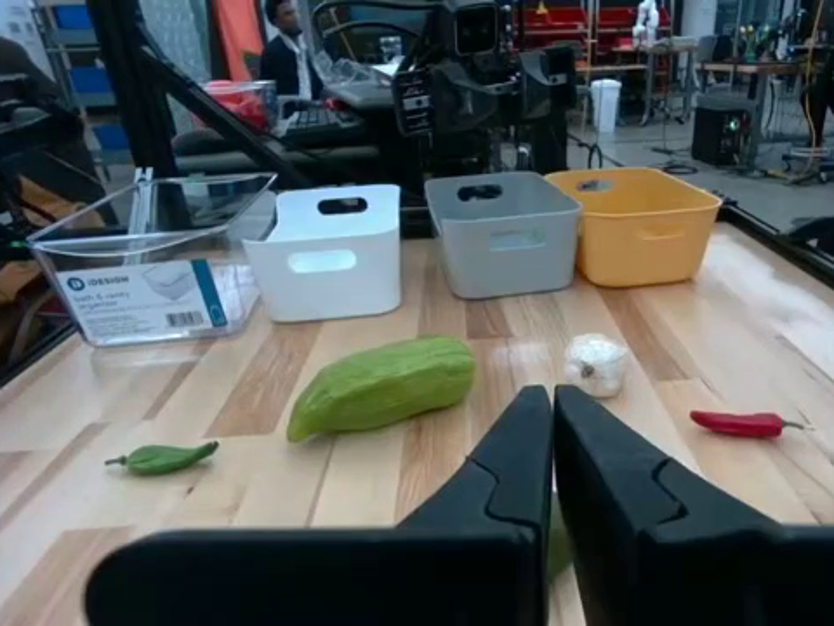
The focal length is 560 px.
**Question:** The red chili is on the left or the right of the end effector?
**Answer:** right

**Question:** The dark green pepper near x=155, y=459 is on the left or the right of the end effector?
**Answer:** left

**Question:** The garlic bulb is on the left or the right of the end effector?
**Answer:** right

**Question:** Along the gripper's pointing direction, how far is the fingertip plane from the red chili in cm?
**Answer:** 20

